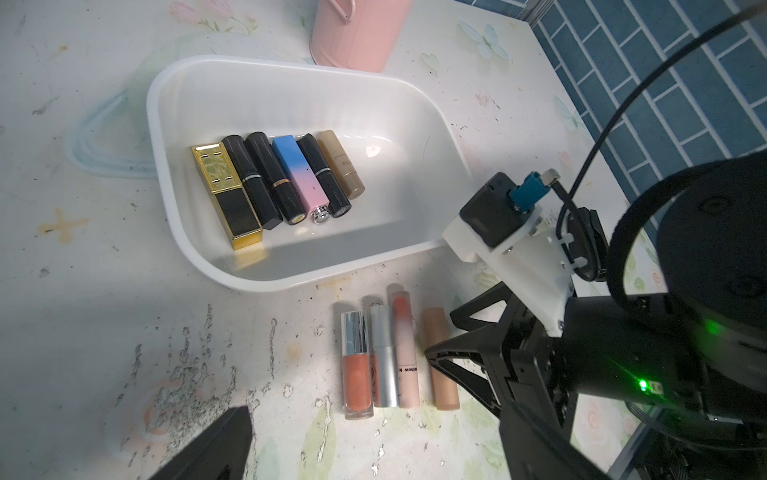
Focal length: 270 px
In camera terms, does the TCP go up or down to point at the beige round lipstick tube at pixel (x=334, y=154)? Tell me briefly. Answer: That's a move up.
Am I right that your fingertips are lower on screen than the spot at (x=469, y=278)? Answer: Yes.
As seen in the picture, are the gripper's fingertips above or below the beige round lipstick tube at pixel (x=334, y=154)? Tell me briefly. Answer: In the picture, the gripper's fingertips are below the beige round lipstick tube at pixel (x=334, y=154).
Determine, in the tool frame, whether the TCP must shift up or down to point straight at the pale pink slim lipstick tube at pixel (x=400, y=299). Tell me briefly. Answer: Shift down.
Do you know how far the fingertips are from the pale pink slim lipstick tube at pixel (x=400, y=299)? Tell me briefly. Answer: My estimate: 15.4cm.
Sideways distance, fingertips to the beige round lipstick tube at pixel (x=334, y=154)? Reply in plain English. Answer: Roughly 4.0cm left for the beige round lipstick tube at pixel (x=334, y=154).
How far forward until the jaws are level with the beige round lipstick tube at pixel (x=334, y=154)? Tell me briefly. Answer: 21.7cm along the approach axis.
